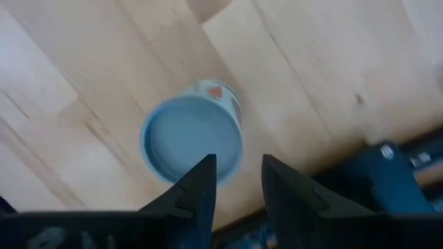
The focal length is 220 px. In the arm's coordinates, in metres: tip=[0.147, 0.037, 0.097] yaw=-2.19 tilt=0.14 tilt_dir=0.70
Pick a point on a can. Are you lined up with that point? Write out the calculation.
Can: at (192, 140)
Going straight down, the gripper lands at: (244, 140)
Error right in the picture ≈ -0.033 m
Error up in the picture ≈ -0.002 m
Picture right, in the arm's axes = (cos(yaw), sin(yaw)) = (cos(-2.19), sin(-2.19)) = (-0.580, -0.814)
Picture up, in the arm's axes = (-sin(yaw), cos(yaw)) = (0.814, -0.580)
Move = error right · picture right + error up · picture up = -0.033 · (-0.580, -0.814) + (-0.002) · (0.814, -0.580) = (0.018, 0.028) m
New position = tip + move = (0.147, 0.037) + (0.018, 0.028) = (0.165, 0.065) m
Distance to move = √(0.018² + 0.028²) = 0.033 m
Lined up (within 0.02 m)? 0.033 ≥ 0.02, so no
